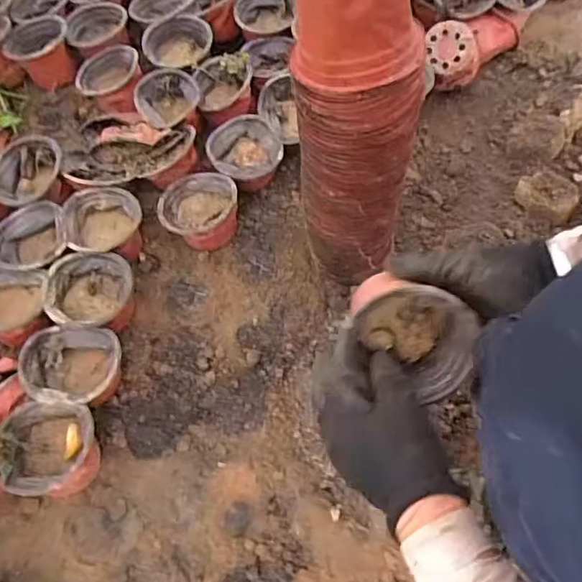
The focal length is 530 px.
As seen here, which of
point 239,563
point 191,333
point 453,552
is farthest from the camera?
point 191,333

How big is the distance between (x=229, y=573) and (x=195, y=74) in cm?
65.9

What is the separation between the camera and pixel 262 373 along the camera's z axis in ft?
1.979

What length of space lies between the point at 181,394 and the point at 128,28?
59.3 cm

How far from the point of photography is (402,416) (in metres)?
0.362

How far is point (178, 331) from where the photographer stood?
64.9 cm

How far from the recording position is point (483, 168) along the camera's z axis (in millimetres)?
729

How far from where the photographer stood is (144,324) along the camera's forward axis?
661 millimetres

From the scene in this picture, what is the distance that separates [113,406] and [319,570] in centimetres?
28.3

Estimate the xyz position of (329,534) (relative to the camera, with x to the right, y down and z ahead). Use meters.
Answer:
(0.039, 0.245, 0.534)

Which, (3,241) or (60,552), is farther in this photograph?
(3,241)

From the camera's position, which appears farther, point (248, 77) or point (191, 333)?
point (248, 77)

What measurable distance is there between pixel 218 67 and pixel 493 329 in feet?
1.986

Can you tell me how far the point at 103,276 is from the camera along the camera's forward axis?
25.18 inches

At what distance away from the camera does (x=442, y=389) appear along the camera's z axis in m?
0.399

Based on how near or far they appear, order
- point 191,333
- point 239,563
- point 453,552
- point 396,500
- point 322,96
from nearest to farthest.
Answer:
1. point 453,552
2. point 396,500
3. point 322,96
4. point 239,563
5. point 191,333

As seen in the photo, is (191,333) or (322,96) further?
(191,333)

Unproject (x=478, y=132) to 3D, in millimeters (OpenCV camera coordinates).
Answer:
(269, -227, 760)

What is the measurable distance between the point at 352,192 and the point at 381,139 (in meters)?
0.064

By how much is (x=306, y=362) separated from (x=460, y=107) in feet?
1.500

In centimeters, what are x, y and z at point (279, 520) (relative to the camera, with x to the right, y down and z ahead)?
(-1.2, 23.6, 54.4)

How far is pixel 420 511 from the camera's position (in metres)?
0.325

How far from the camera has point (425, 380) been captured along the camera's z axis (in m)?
0.418
